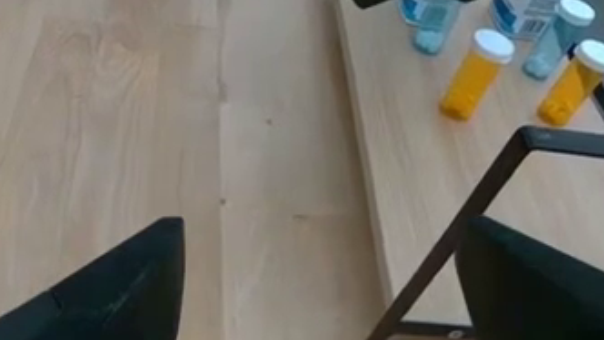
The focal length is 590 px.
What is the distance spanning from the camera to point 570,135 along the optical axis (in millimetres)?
206

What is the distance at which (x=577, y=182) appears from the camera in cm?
40.3

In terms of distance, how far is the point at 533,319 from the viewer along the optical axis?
0.084 meters

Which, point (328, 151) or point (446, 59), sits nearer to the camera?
point (328, 151)

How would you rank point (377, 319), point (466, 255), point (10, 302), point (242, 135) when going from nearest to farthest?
point (466, 255)
point (10, 302)
point (377, 319)
point (242, 135)

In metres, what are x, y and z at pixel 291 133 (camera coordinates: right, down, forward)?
(-0.008, -0.027, 0.432)

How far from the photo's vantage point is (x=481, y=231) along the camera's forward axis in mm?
99

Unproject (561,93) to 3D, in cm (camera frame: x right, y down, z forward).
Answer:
(18.1, -5.4, 42.3)

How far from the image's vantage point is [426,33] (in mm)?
452

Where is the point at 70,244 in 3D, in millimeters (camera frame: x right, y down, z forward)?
(-134, 43, 333)

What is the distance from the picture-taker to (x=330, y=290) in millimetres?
357

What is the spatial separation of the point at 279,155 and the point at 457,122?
126 mm

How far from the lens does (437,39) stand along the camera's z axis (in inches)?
17.77

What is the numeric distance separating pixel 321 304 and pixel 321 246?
40 millimetres

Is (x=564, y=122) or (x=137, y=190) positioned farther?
(x=564, y=122)

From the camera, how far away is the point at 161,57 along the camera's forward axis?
1.489 feet

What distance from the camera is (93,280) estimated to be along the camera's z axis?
0.076m

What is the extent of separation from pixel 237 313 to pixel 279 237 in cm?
5.9

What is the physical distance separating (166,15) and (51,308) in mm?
455

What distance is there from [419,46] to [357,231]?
16.4 cm

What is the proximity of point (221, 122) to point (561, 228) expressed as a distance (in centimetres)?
23.4

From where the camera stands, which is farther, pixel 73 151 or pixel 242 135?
pixel 242 135

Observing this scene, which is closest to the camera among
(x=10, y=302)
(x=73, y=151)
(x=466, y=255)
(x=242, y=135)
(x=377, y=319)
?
(x=466, y=255)
